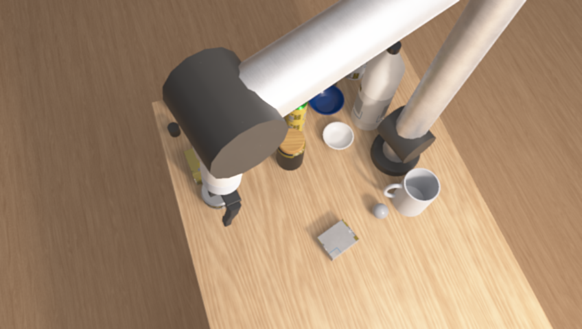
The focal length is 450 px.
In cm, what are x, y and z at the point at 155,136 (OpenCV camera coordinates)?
(-58.9, -12.4, 197.0)

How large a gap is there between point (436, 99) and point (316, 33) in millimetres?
509

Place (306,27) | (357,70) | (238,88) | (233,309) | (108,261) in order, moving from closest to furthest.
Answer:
(238,88)
(306,27)
(233,309)
(357,70)
(108,261)

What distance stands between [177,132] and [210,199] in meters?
0.21

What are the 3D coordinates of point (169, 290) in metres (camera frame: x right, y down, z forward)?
(-0.460, 0.476, 1.713)

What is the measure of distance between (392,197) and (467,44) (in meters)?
0.46

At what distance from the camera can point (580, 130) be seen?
2.07m

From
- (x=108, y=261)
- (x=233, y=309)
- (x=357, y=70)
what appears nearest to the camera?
(x=233, y=309)

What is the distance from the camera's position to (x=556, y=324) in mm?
1719

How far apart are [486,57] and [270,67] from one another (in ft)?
6.71

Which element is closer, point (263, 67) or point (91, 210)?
point (263, 67)

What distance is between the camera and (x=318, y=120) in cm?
124.8

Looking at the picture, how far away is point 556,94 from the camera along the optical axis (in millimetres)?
2142

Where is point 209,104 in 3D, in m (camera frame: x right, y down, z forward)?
(-0.080, -0.059, 0.446)

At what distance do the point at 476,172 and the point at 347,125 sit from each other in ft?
3.20

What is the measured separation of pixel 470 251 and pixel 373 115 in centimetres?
41.4

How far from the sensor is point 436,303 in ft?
3.49

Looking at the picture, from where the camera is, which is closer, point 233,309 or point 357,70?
point 233,309

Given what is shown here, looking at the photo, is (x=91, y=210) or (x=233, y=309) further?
(x=91, y=210)

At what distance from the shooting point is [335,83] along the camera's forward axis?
126.8 cm

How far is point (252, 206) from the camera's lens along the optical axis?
1.14m

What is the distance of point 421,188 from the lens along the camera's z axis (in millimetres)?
1156

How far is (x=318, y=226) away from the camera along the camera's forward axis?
1.13m
